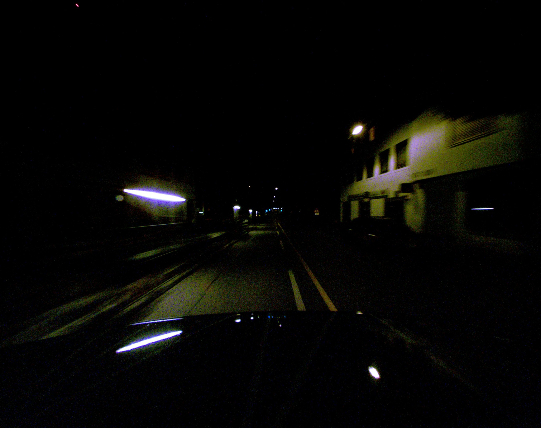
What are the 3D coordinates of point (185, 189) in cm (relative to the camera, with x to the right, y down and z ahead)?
(-1199, -366, 2656)

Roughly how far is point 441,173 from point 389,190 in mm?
4718

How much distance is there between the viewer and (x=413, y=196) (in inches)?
427

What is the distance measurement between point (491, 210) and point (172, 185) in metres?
26.1

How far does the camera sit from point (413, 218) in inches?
430

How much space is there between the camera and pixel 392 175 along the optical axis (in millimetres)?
12802

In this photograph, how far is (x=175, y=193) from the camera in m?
23.8

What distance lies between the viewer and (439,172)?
8.64 m

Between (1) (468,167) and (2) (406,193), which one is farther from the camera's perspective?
(2) (406,193)

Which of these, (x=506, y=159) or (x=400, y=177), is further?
(x=400, y=177)

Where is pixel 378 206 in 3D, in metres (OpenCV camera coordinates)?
(8.23, -0.73, 14.64)

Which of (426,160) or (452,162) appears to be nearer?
(452,162)

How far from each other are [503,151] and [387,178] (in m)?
7.26

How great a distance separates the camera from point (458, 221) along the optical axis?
8.26 metres

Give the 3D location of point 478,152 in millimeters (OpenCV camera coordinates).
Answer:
(7600, -2333, 6964)

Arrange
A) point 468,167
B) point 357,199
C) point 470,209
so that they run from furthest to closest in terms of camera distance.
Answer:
point 357,199 → point 470,209 → point 468,167

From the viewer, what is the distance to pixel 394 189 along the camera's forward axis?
12615 millimetres

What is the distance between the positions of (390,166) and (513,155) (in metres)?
7.17

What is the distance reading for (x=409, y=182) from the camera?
36.7ft

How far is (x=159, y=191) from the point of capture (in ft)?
66.8

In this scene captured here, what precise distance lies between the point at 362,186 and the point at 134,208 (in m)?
20.4

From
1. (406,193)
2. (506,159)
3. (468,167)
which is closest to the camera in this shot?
(506,159)

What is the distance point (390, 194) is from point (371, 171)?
3.35 metres
